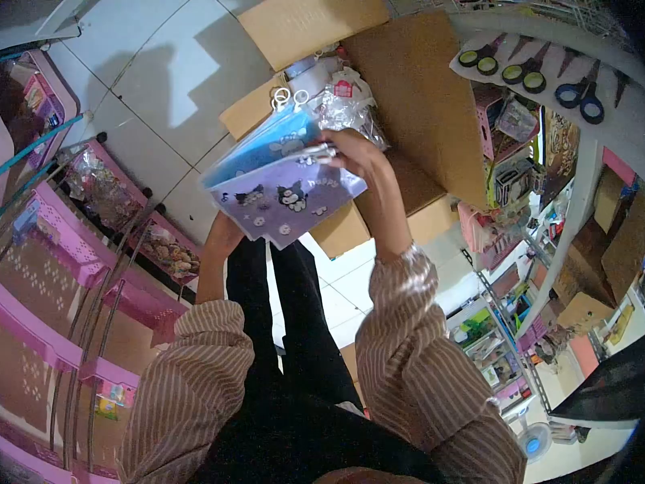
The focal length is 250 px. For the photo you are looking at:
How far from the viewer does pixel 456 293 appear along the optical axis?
162.7 cm

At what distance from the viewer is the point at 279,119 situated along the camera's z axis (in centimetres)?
32.8

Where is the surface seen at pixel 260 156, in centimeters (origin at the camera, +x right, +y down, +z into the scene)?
(-9.5, -13.3, 36.1)

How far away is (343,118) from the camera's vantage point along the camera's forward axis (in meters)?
0.590

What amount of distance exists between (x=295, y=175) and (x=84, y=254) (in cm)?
58.6

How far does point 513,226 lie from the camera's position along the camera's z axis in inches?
27.73

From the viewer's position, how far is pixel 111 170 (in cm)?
51.3

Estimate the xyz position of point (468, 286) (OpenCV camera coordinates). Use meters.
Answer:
(1.131, 0.340, 1.655)

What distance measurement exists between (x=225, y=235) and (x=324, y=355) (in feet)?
1.059

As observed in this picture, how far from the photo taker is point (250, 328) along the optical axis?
0.553m

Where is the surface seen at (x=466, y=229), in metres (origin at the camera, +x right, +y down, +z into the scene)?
(0.499, -0.040, 0.752)

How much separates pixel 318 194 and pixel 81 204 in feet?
2.571

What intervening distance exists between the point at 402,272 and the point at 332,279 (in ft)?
2.913

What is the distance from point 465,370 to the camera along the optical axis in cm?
20.5

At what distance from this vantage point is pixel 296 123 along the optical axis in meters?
0.350

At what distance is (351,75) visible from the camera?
53.9 cm
